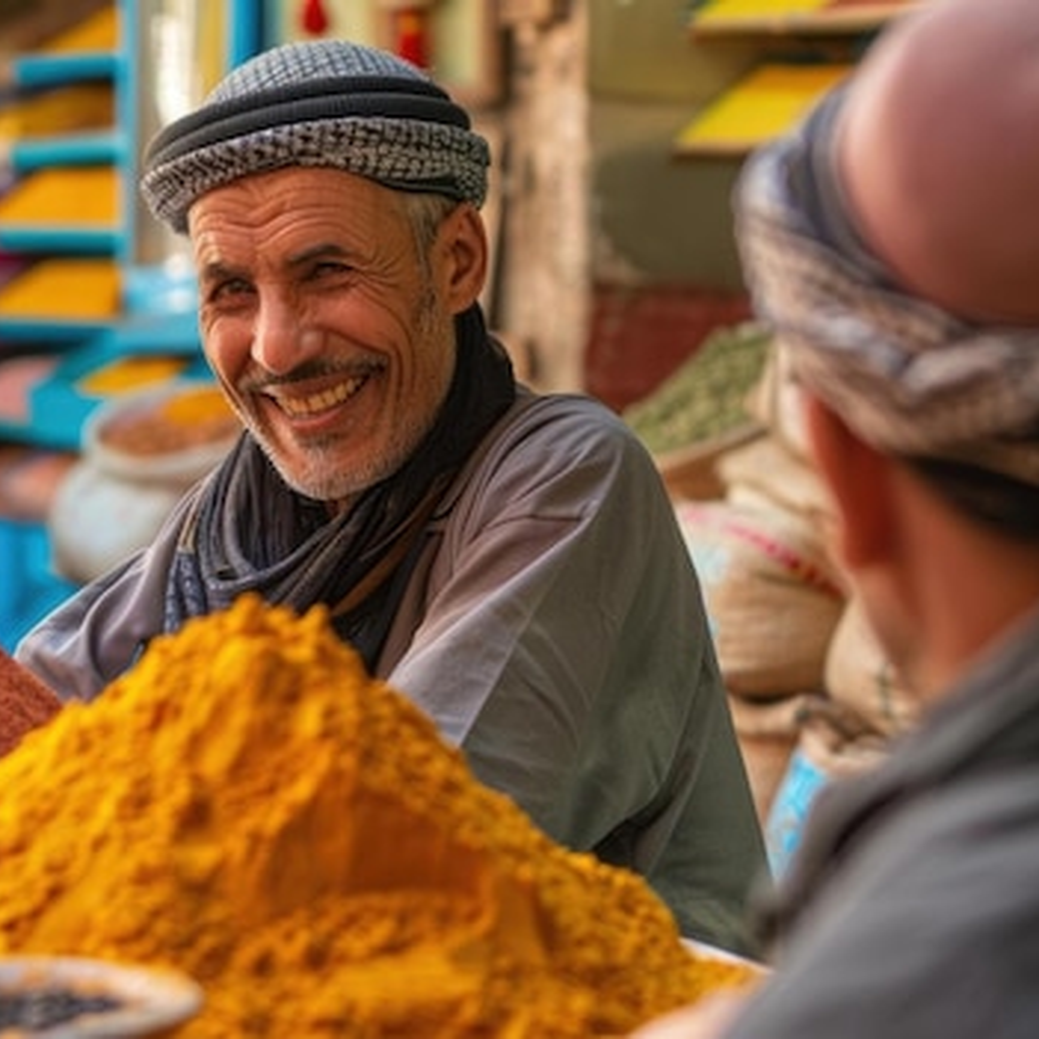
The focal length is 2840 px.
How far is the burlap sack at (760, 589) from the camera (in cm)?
368.0
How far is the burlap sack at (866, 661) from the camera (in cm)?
347.3
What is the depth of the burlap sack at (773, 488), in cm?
376.3
